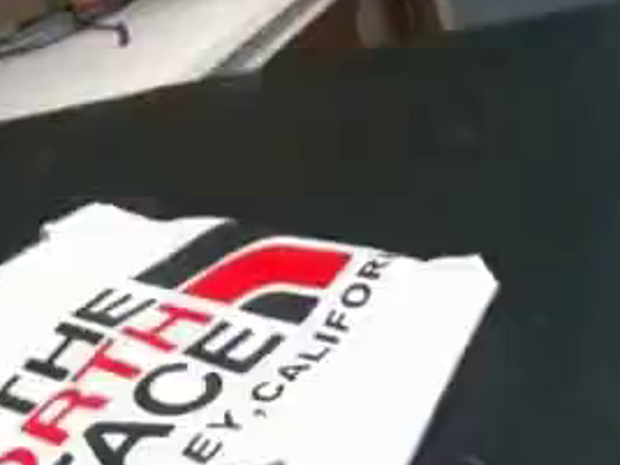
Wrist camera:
Operator: Compare the depth of the surface at (x=498, y=399) and the surface at (x=31, y=24). Which is farther?
Robot: the surface at (x=31, y=24)
Operator: Is the surface at (x=65, y=72) more remote from the camera than the surface at (x=417, y=320)? True or false?
Robot: true
Operator: what is distance of the surface at (x=52, y=86) to the camera
Use inches.
Robot: about 39 inches
Operator: How much farther than the surface at (x=528, y=438) is the surface at (x=54, y=70) from the camera in inches?
Robot: about 33 inches
Operator: Could you tell me how far apart the surface at (x=528, y=438) and the surface at (x=65, y=72) really are in inches?
Robot: about 37 inches
